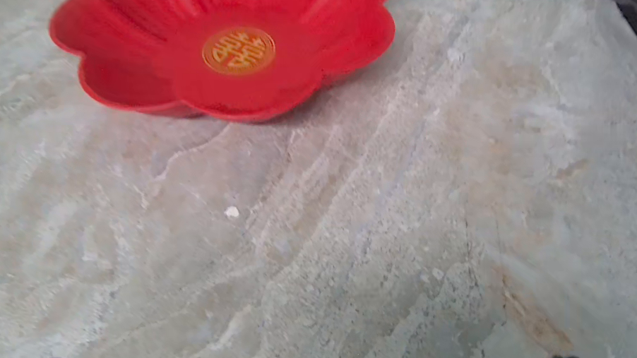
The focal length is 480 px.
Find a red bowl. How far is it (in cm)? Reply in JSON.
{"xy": [219, 20], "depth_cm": 43.1}
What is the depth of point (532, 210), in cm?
30.8
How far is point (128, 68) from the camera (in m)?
0.36
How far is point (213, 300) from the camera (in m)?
0.26
